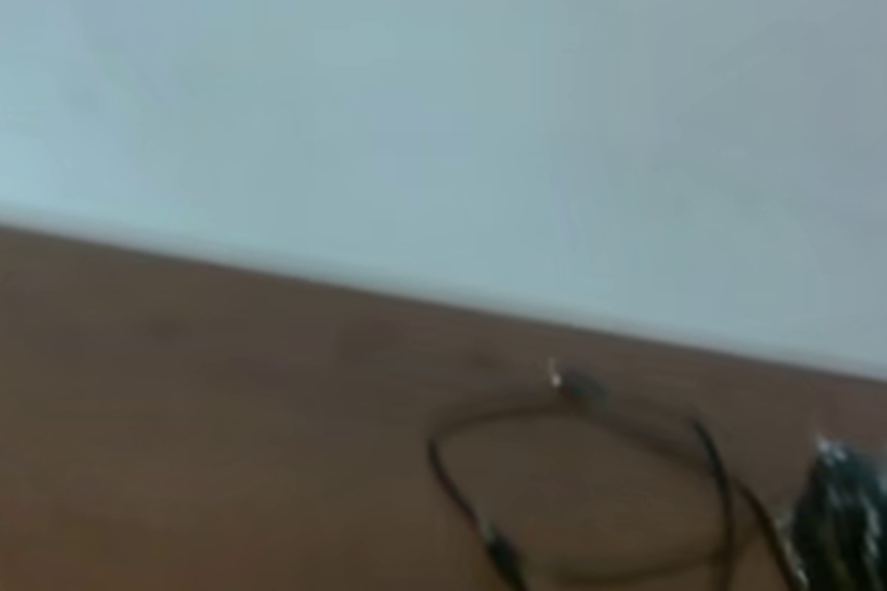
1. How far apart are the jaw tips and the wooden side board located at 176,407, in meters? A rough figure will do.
0.42
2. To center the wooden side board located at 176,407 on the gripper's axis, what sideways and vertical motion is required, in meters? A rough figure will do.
left by 0.11; down by 0.23
